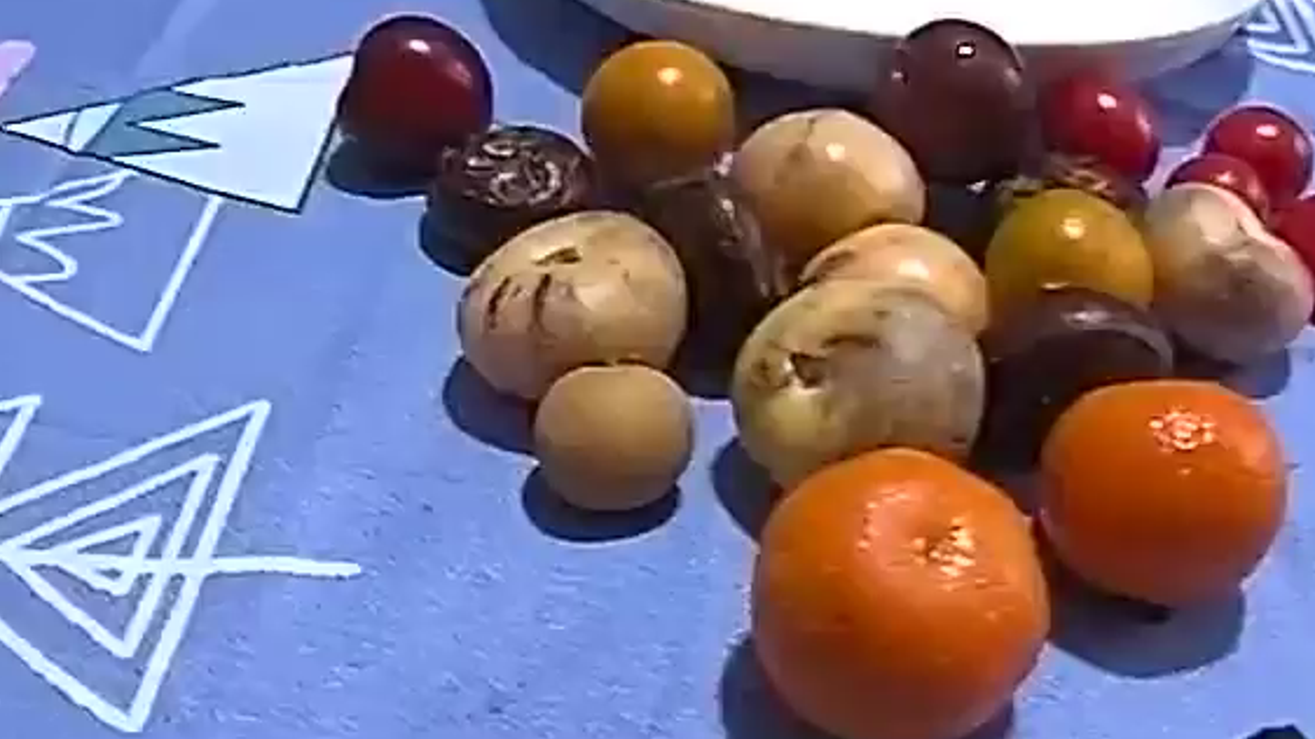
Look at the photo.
Planning a pinch grasp: is the tan fruit @ (x=583, y=288) narrower than the 0.9 inches finger gap? Answer in JSON. -> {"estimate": false}
Can you estimate how far the tan fruit @ (x=583, y=288) is from the orange @ (x=894, y=604) (inches)? Answer in JSON. -> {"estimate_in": 3.9}
So which is further, the tan fruit @ (x=583, y=288) or the orange @ (x=894, y=604)? Answer in JSON. -> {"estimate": "tan fruit"}
